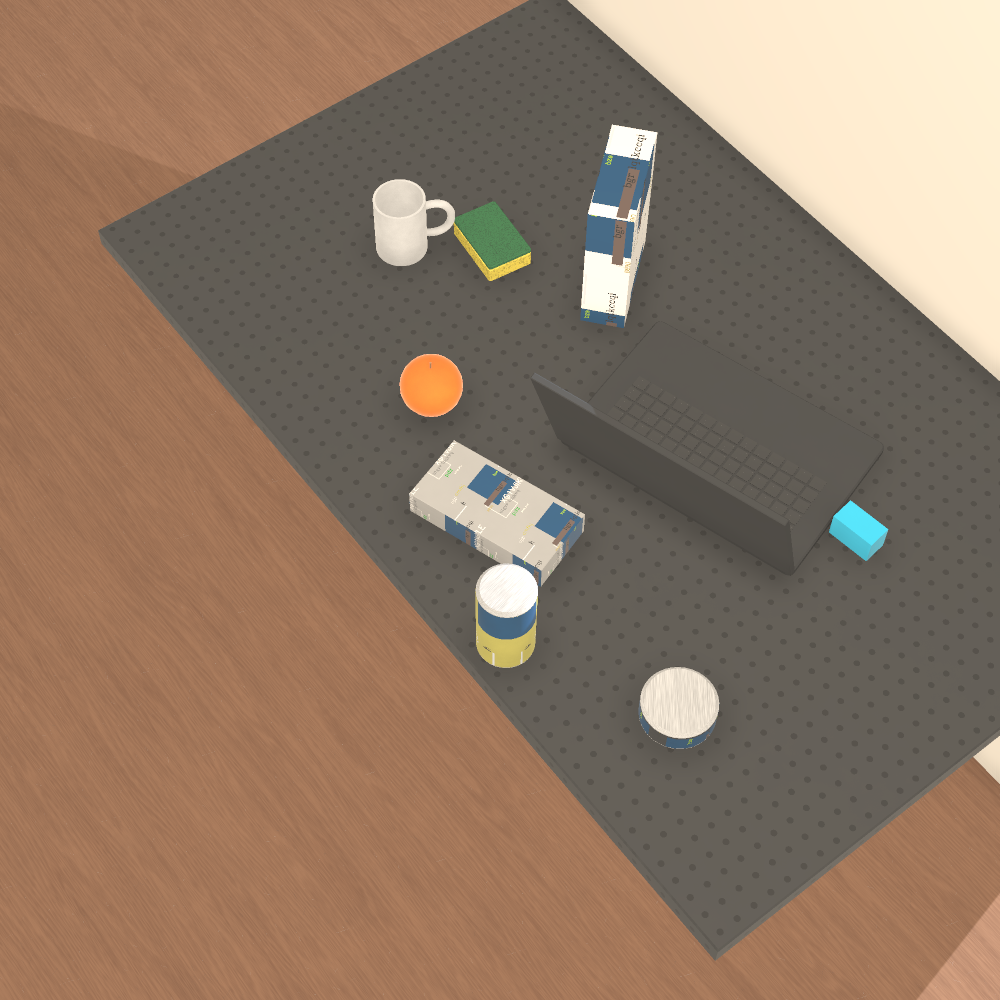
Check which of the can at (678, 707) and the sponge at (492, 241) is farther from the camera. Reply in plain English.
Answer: The sponge, by depth.
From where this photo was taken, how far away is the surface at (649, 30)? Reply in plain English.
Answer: 2.49 m.
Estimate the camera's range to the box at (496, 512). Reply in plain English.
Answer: The depth is 2.11 m.
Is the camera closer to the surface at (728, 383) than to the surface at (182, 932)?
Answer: Yes
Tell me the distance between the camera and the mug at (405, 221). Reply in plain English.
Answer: 2.29 m.
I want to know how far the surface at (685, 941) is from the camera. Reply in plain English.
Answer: Roughly 2.66 m from the viewpoint.
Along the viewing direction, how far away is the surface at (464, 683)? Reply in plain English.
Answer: I'd say 2.88 m.
